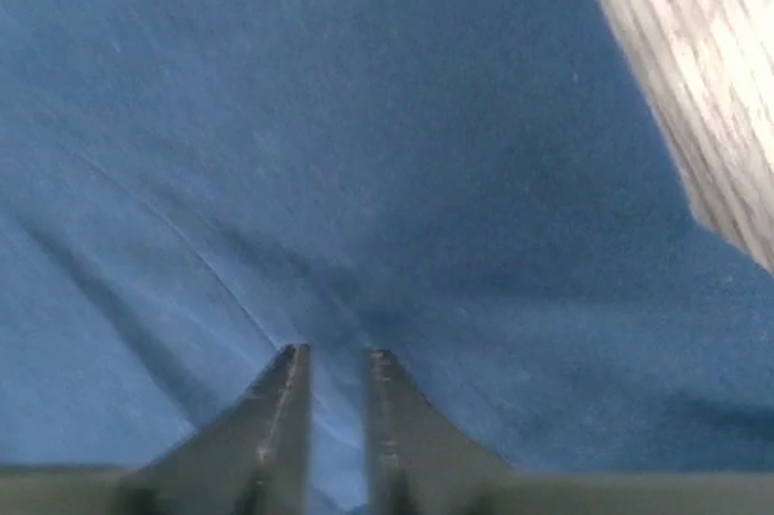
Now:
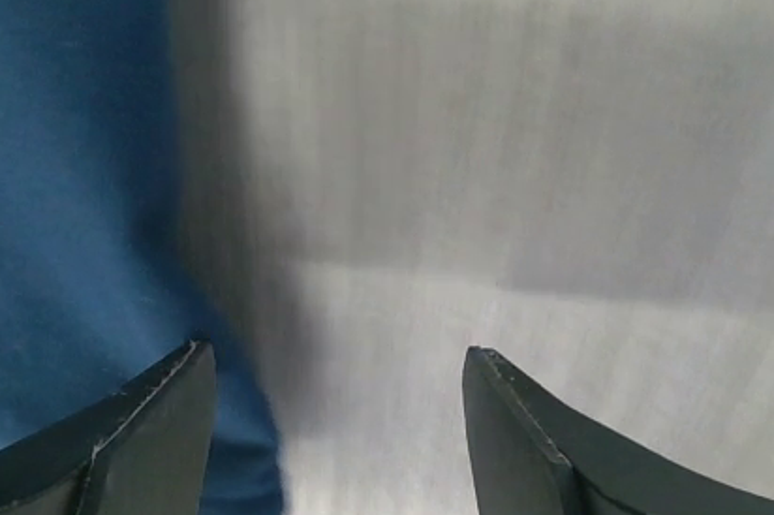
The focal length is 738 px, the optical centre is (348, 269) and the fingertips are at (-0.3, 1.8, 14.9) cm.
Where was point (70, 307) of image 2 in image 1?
[609, 360]
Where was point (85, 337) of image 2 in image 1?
[634, 381]
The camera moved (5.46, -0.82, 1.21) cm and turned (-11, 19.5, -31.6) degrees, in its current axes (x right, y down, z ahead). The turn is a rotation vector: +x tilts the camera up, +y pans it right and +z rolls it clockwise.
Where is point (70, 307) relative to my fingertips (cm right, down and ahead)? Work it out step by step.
Match in image 1: (609, 360)
Lens distortion: small
Without the rotation = (609, 360) rotated by (11, -19.5, 31.6) degrees = (314, 272)
Parallax in x = 314 - 70 = 244 px
Pixels from centre = 314 - 348 = -34 px
Depth = (focal length · move right - pixels from centre · move ahead) / parallax = (738 · 5.46 - (-34) · 1.21) / 244 = (4029.48 - (-41.14)) / 244 = 4070.62 / 244 = 16.7 cm
Right of the camera = (x - centre x) · depth / focal length = (70 - 348) · 16.7 / 738 = -6.3 cm
Down from the camera = (y - centre y) · depth / focal length = (307 - 269) · 16.7 / 738 = 0.9 cm
From the fingertips = (right, down, depth) - fingertips = (-6.3, 0.9, 16.7) - (-0.3, 1.8, 14.9) = (-6.0, -0.9, 1.8) cm
Between the fingers? no
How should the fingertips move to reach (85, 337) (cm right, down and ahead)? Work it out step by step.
Match in image 1: (634, 381)
Lens distortion: small
Without the rotation = (634, 381) rotated by (11, -19.5, 31.6) degrees = (323, 299)
Parallax in x = 323 - 85 = 238 px
Pixels from centre = 323 - 348 = -25 px
Depth = (focal length · move right - pixels from centre · move ahead) / parallax = (738 · 5.46 - (-25) · 1.21) / 238 = (4029.48 - (-30.25)) / 238 = 4059.73 / 238 = 17.1 cm
Right of the camera = (x - centre x) · depth / focal length = (85 - 348) · 17.1 / 738 = -6.1 cm
Down from the camera = (y - centre y) · depth / focal length = (337 - 269) · 17.1 / 738 = 1.6 cm
From the fingertips = (right, down, depth) - fingertips = (-6.1, 1.6, 17.1) - (-0.3, 1.8, 14.9) = (-5.8, -0.2, 2.2) cm
Between the fingers? no
